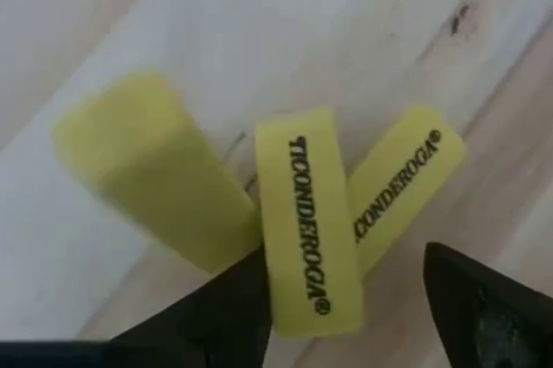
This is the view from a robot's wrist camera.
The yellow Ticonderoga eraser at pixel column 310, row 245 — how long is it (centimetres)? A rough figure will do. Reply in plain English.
The estimated length of the yellow Ticonderoga eraser at pixel column 310, row 245 is 5 cm.
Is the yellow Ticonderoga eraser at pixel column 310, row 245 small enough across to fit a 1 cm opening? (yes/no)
No
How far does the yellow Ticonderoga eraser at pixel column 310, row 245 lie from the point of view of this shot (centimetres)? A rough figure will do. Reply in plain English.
The distance between the lens and the yellow Ticonderoga eraser at pixel column 310, row 245 is 9 cm.
